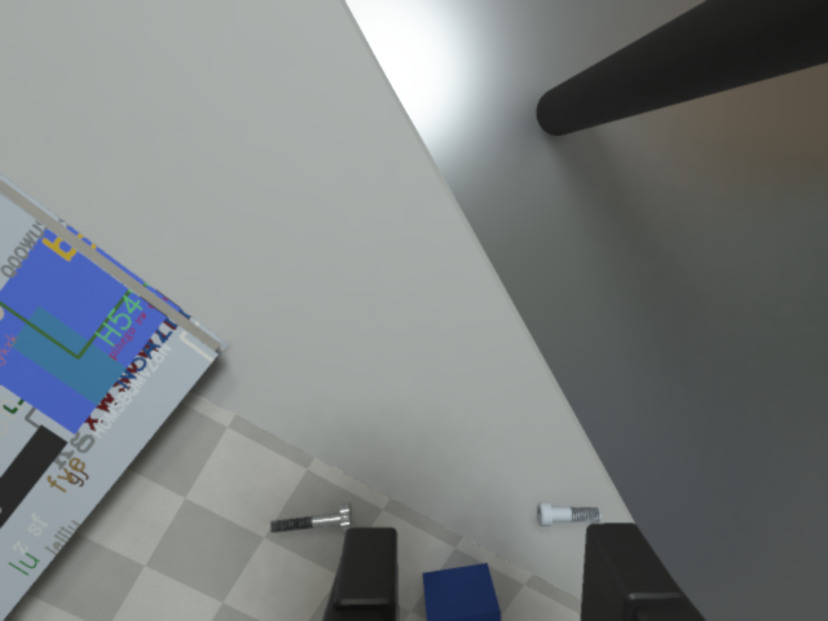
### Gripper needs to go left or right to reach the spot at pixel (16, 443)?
left

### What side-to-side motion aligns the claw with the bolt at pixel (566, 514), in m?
0.049 m right

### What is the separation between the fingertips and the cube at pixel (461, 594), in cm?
13.5 cm

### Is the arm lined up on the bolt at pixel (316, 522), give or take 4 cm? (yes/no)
no

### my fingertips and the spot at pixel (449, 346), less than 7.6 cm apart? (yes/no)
no

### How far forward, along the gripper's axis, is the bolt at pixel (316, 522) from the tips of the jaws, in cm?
11.0 cm

